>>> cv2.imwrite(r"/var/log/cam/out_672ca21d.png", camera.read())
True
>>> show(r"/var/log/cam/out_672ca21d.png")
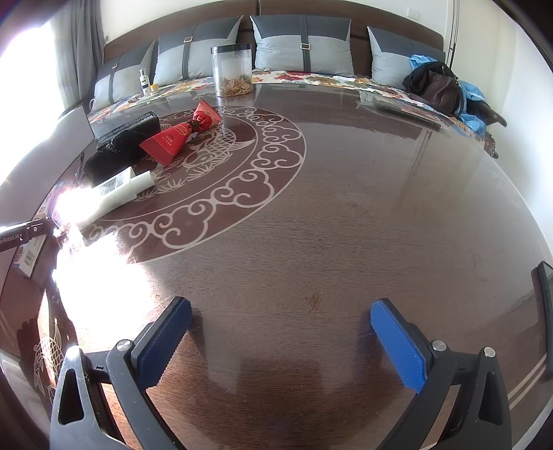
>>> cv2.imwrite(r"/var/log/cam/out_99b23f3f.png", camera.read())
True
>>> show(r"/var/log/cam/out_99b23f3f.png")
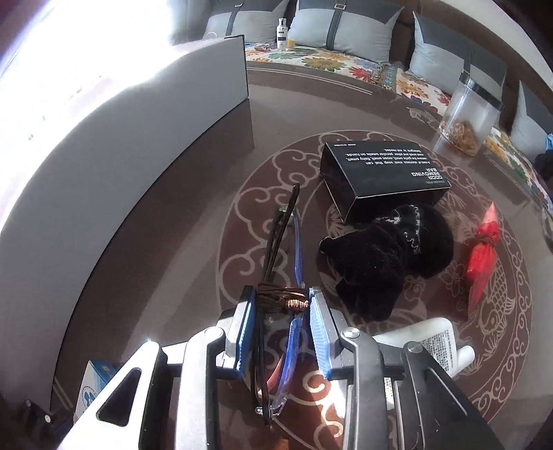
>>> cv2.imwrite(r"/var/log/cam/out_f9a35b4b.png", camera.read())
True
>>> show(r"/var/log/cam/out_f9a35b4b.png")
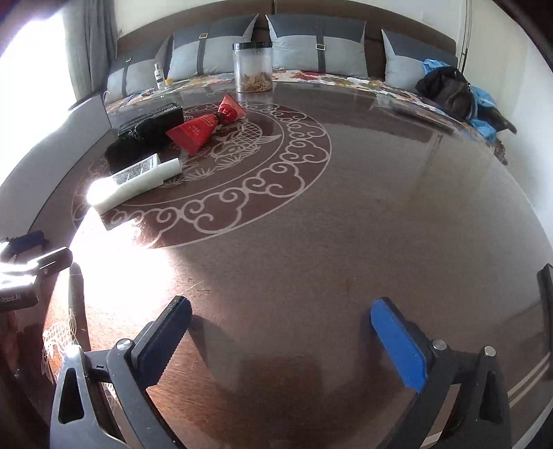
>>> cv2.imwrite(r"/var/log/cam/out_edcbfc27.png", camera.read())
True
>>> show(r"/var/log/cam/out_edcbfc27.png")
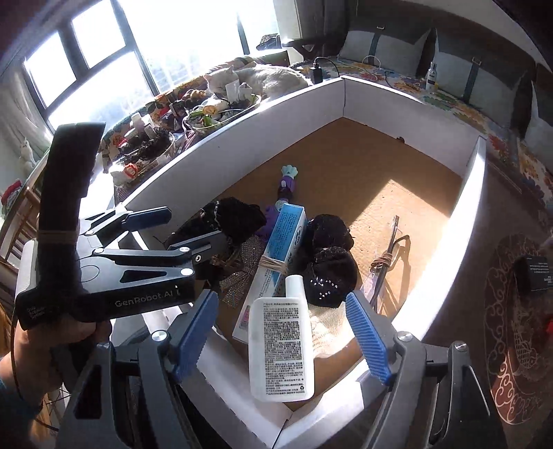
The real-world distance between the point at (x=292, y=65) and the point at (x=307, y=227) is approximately 1320 millimeters.
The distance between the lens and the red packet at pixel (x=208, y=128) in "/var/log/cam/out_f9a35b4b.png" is 219 millimeters.
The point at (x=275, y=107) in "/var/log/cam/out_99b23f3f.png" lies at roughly 241 millimeters from the camera.
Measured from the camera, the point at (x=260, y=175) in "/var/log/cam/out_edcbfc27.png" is 317 millimeters away.
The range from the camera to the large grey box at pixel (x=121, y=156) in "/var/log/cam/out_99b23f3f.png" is 127 millimeters.
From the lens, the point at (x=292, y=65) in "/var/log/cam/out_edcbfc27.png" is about 999 millimeters away.
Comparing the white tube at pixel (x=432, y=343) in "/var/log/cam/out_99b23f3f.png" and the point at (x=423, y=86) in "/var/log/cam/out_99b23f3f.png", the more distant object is the point at (x=423, y=86) in "/var/log/cam/out_99b23f3f.png".
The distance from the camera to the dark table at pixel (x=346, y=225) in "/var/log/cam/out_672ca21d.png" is 151 millimeters.
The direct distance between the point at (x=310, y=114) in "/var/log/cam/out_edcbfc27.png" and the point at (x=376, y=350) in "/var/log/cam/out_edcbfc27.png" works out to 373 millimeters.
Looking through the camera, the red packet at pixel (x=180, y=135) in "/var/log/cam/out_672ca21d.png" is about 210 millimeters away.
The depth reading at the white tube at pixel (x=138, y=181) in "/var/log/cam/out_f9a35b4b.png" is 166 millimeters.
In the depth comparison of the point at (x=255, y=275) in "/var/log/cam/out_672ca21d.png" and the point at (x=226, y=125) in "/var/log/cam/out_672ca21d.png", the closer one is the point at (x=255, y=275) in "/var/log/cam/out_672ca21d.png".
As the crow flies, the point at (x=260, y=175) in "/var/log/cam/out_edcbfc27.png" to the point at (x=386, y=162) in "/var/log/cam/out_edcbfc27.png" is 204 millimeters.
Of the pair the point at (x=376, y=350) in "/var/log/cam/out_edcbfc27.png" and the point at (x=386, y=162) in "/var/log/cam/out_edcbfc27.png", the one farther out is the point at (x=386, y=162) in "/var/log/cam/out_edcbfc27.png".
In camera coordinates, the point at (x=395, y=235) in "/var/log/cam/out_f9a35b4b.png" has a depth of 144 millimeters.
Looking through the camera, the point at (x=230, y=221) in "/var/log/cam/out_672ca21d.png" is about 153 millimeters away.
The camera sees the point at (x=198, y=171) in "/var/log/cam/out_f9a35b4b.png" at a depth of 192 millimeters.
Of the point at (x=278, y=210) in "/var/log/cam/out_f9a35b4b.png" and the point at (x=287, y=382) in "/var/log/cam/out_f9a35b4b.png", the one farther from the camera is the point at (x=278, y=210) in "/var/log/cam/out_f9a35b4b.png".
